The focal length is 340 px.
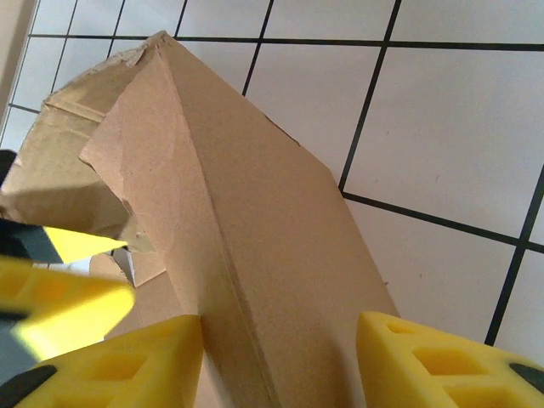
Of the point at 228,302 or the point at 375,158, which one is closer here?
the point at 228,302

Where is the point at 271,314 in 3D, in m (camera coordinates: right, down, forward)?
(0.000, 0.023, 0.073)

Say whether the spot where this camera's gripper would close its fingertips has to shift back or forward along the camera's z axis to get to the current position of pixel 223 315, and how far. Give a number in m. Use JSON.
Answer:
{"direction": "back", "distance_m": 0.018}

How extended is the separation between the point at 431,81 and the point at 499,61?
0.034 metres

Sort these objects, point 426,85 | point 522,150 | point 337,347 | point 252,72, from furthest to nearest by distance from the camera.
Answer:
1. point 252,72
2. point 426,85
3. point 522,150
4. point 337,347

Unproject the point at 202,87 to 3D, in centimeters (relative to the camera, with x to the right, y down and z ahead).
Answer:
(-2.0, -3.4, 9.6)

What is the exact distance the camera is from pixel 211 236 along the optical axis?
76mm

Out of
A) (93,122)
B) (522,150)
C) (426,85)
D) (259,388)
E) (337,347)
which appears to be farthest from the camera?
(426,85)

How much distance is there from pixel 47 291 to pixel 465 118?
21.5cm

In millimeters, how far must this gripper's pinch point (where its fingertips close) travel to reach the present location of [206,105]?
66

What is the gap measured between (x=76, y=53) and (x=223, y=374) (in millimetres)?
450

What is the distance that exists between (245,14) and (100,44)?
19.9 centimetres

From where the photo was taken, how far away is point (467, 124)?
7.26 inches

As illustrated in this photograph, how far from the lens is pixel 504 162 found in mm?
174

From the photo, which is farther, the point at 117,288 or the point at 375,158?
the point at 375,158

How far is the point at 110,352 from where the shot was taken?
7.0cm

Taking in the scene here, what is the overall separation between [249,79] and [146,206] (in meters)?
0.192

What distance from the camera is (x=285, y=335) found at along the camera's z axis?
73 millimetres

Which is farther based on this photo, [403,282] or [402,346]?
[403,282]

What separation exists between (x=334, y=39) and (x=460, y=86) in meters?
0.090

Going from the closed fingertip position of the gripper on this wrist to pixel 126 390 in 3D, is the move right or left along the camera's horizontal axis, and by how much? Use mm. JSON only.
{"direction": "left", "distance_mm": 27}

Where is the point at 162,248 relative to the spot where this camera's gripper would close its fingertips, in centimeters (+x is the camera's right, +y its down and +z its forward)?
(-3.3, -2.3, 0.3)

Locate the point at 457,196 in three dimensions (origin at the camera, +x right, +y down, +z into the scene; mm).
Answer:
(102, -6, 183)

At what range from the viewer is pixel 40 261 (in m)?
0.187

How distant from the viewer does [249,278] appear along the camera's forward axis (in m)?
0.073

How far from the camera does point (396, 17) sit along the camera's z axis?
0.693 ft

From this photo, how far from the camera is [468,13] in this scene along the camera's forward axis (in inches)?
7.51
